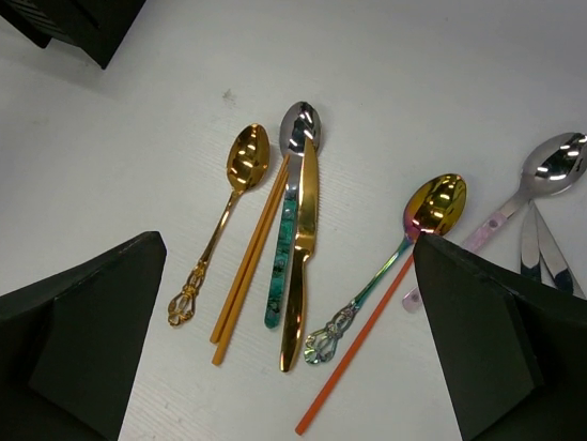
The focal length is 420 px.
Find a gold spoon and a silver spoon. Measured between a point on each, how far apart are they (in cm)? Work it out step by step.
Gold spoon: at (248, 157), depth ≈ 39.8 cm
Silver spoon: at (559, 162), depth ≈ 34.9 cm
Offset in the image plane ≈ 26.5 cm
Depth offset = 39.8 - 34.9 = 4.9 cm
Total distance = √(offset in the image plane² + depth offset²) = √(26.5² + 4.9²) = 26.9 cm
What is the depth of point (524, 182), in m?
0.365
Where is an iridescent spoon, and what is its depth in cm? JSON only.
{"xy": [433, 210], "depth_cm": 35.2}
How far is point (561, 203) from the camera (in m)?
0.360
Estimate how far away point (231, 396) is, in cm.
36.2
